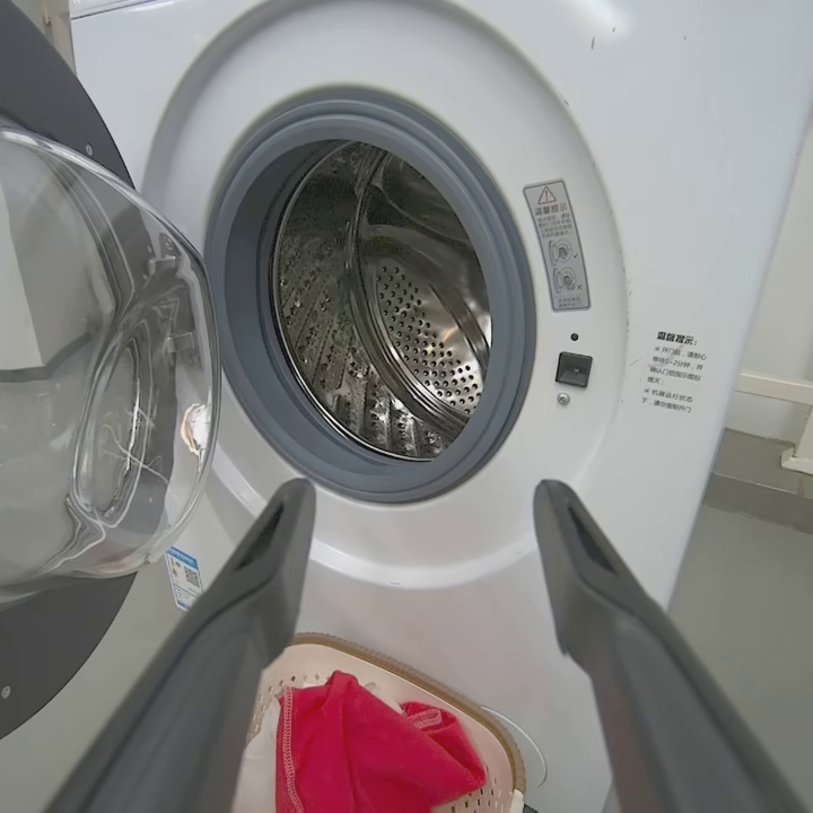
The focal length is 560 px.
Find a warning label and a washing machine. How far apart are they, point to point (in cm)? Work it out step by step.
Warning label: pixel (550, 207), depth ≈ 35.0 cm
Washing machine: pixel (355, 255), depth ≈ 77.5 cm
Gap in the image plane ≈ 18.2 cm
Depth gap = 77.5 - 35.0 = 42.5 cm
Total distance = sqrt(gap in the image plane^2 + depth gap^2) = sqrt(18.2^2 + 42.5^2) = 46.2 cm
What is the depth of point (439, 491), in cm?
47.7
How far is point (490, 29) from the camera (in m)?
0.319
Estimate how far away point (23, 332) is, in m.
0.291
